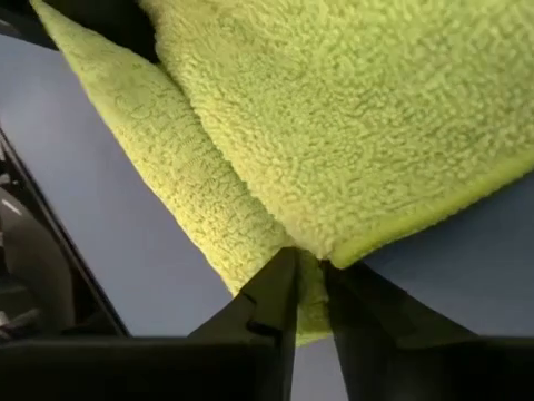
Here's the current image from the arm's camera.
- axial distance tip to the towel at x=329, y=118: 0.015 meters
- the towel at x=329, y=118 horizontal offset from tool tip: 0.006 meters to the right
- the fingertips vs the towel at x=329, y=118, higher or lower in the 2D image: lower
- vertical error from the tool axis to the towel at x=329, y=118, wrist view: 0.041 meters up
